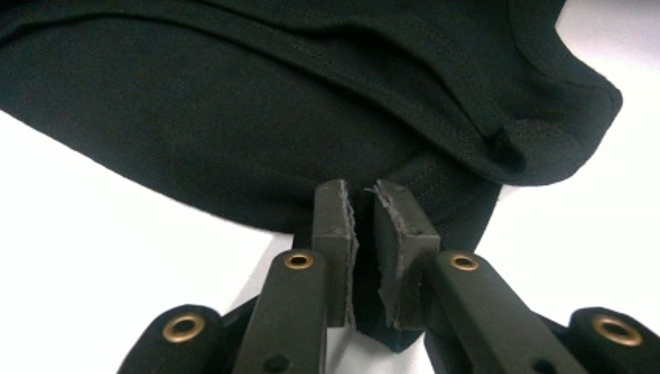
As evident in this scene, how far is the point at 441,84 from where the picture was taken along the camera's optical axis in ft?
0.365

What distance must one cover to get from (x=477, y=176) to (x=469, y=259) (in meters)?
0.043

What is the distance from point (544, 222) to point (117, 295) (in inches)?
5.73

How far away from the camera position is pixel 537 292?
4.36 inches

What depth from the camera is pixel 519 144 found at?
3.53 inches

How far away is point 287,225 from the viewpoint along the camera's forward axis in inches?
3.86

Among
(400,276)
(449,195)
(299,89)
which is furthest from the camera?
(299,89)

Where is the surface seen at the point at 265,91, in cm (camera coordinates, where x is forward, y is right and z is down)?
(13.2, -2.5, -3.8)

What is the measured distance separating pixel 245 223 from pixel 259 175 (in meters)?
0.021

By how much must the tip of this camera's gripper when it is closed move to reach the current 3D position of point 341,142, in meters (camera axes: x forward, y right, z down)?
(0.001, -0.006, -0.022)

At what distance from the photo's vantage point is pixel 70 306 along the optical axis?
10.3 centimetres

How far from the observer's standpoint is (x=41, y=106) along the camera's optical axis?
12.9 cm

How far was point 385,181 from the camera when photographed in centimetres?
9.9

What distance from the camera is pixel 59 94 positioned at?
0.131 metres

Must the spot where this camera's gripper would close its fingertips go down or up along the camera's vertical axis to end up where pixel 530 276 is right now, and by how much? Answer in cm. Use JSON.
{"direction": "down", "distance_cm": 2.3}

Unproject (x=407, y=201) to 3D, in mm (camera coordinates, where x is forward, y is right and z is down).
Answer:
(88, 20, 4)

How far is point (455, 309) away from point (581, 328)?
2.1 centimetres

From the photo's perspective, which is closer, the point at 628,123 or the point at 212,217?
the point at 212,217

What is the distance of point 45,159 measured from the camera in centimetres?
12.2

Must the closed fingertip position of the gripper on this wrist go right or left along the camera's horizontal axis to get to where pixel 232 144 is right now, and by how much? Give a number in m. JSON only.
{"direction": "left", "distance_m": 0.041}

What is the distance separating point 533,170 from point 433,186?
26mm

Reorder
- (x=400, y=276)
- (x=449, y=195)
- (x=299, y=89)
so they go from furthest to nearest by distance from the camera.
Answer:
(x=299, y=89)
(x=449, y=195)
(x=400, y=276)

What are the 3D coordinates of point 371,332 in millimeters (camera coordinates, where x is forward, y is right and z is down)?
(88, 11, 38)

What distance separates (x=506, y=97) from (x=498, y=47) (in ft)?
0.093

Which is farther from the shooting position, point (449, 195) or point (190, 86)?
point (190, 86)

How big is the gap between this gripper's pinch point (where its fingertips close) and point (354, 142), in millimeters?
23

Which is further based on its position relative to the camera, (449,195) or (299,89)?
(299,89)
